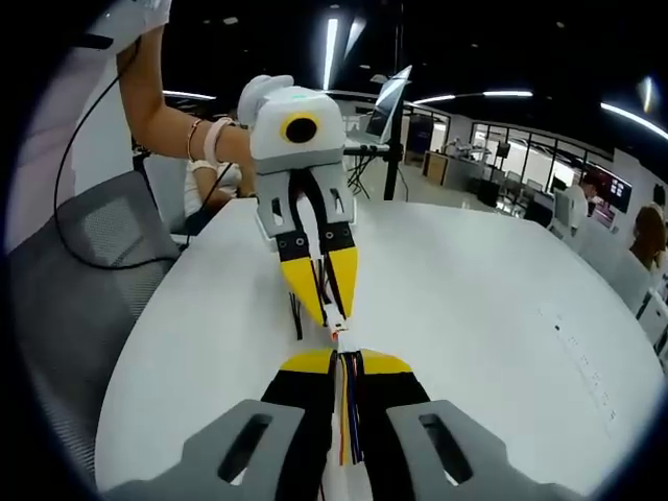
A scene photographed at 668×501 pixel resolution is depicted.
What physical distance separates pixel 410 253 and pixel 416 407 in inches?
12.75

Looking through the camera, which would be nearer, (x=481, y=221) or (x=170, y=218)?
(x=481, y=221)

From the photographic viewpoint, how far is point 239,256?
0.31 metres

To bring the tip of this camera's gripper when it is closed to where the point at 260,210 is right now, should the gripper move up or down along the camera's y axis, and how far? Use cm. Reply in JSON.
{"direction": "up", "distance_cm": 8.8}

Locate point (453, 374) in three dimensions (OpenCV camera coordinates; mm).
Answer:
(109, 118, 170)

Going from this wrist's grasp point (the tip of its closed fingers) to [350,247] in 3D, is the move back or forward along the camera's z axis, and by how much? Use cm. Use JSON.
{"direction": "forward", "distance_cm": 3.0}

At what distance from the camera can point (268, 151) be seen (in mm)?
148

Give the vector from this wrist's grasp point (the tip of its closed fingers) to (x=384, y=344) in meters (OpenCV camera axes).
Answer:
(0.031, 0.037, 0.075)

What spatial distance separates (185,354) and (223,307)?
7.6 centimetres

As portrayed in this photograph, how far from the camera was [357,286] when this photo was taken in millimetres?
278

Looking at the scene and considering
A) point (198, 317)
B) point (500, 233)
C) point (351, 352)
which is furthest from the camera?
point (500, 233)

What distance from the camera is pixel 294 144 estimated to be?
0.15 meters

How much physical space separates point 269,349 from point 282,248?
0.343 feet

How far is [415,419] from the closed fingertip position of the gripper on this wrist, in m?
0.08

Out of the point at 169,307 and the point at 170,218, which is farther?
the point at 170,218

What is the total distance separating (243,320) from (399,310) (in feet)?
0.58

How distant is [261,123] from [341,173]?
81mm

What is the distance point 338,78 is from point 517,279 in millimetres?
6393

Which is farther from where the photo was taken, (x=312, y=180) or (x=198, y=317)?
(x=198, y=317)

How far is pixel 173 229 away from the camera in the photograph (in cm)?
67.8

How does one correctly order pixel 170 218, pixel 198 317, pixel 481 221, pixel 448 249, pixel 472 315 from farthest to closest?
pixel 170 218, pixel 481 221, pixel 448 249, pixel 472 315, pixel 198 317

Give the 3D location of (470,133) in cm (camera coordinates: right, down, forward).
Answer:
(393.7, -368.0, 517.7)

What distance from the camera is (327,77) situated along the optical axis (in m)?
4.49

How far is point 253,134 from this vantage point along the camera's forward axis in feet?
0.45

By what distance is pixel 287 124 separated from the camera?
0.13m

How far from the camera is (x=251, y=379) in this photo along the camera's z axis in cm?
15.6

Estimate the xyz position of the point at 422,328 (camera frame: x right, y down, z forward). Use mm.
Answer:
(89, 84, 223)
